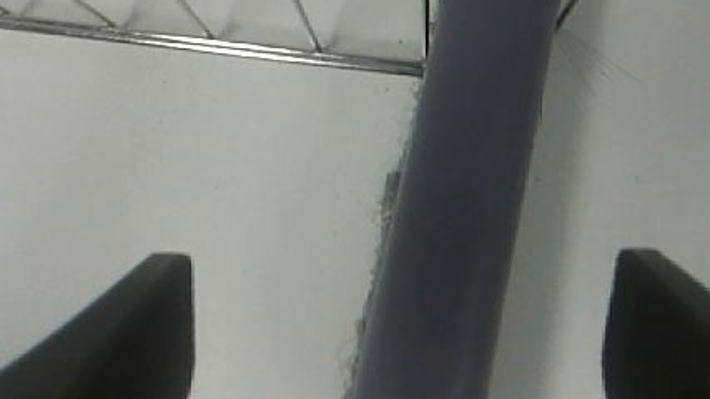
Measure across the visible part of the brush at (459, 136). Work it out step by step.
True size: about 2.8 cm
Opposite edges: (413, 128), (530, 150)
Size in the image = sqrt((530 - 413)^2 + (150 - 128)^2) = 119 px
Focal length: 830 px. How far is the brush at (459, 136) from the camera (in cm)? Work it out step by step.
Distance = focal length * true size / size in the image = 830 * 2.8 / 119 = 19.5 cm
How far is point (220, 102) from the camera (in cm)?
30.3
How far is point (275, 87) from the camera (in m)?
0.303
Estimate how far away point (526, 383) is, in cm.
28.5
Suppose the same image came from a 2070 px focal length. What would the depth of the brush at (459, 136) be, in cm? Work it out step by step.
Distance = focal length * true size / size in the image = 2070 * 2.8 / 119 = 48.7 cm
